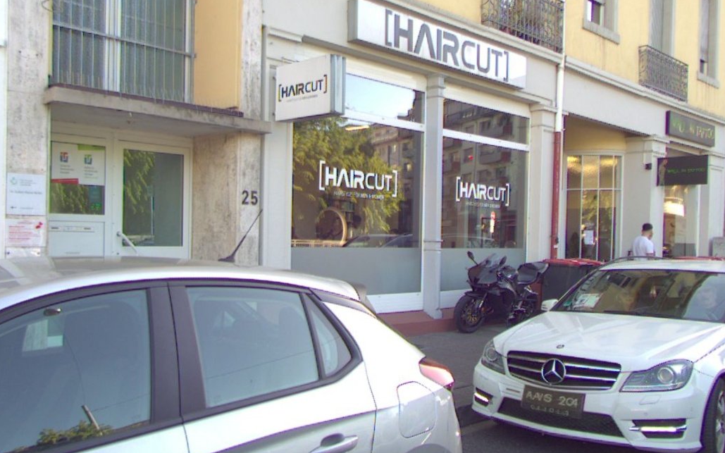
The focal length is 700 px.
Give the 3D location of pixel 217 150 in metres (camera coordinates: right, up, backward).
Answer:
(-1.67, 0.84, -7.86)

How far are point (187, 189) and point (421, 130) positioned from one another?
3.86 m

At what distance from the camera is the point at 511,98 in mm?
12105

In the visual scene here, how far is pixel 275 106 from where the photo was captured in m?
8.01

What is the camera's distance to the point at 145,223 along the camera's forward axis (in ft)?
29.4

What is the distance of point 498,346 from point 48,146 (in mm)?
4234

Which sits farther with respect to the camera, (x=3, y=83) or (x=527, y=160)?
(x=527, y=160)

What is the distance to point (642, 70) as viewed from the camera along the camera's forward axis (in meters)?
15.4

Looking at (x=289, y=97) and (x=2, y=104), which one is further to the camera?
(x=289, y=97)

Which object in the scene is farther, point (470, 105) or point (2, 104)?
point (470, 105)

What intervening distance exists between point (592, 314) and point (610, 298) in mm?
1648

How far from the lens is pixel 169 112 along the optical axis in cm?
669

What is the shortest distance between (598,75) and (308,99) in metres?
8.13

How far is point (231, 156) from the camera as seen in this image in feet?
25.3

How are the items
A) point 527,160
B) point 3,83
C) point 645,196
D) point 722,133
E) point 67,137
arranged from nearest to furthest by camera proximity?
point 3,83 → point 67,137 → point 527,160 → point 645,196 → point 722,133

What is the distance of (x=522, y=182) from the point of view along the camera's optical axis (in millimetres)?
12738

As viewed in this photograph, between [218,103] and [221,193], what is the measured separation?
980mm

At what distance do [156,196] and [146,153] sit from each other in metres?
0.67

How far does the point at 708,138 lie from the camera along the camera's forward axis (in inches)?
720

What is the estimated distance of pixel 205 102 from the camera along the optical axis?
23.0 ft

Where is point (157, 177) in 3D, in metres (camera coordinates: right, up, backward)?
(-2.64, 0.61, -8.71)

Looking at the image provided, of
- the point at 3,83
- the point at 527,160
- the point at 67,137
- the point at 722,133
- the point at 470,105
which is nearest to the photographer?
the point at 3,83

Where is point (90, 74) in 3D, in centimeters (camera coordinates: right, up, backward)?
(-291, 157, -720)
